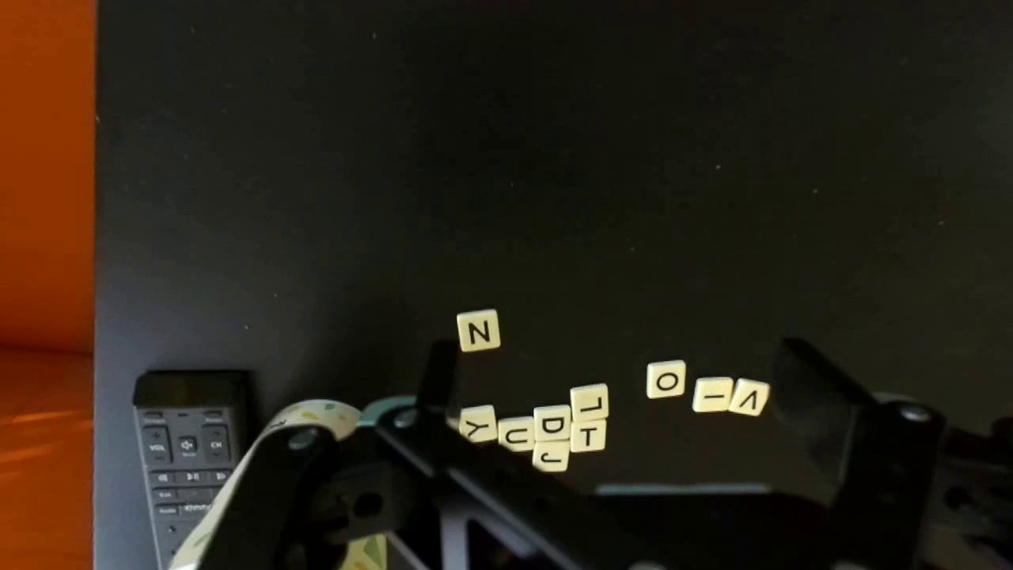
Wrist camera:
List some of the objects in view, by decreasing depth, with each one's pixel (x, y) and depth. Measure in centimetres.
- white letter tile: [589, 436]; 30.7 cm
- white letter tile: [711, 394]; 30.4 cm
- white letter tile: [552, 423]; 30.0 cm
- white letter tile: [588, 403]; 29.8 cm
- white letter tile: [664, 379]; 29.7 cm
- white letter tile: [479, 330]; 27.8 cm
- black remote control: [191, 426]; 26.1 cm

